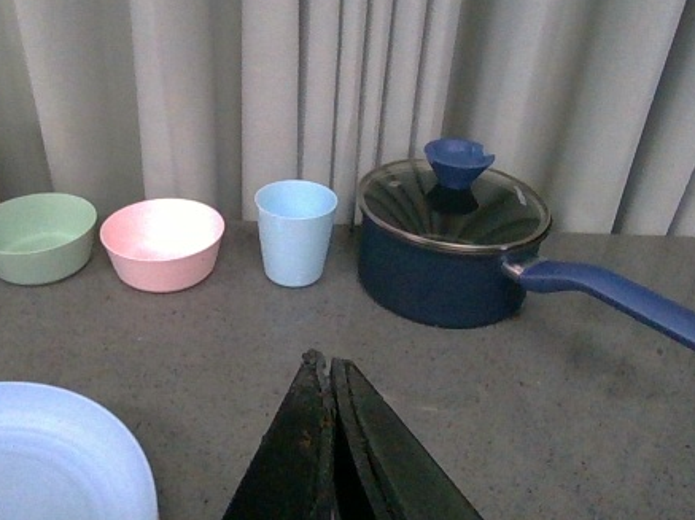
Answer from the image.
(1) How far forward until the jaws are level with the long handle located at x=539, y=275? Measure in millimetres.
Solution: 331
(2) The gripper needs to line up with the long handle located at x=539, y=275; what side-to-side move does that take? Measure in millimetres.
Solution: right 207
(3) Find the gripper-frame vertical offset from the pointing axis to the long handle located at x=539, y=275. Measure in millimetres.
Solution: down 200
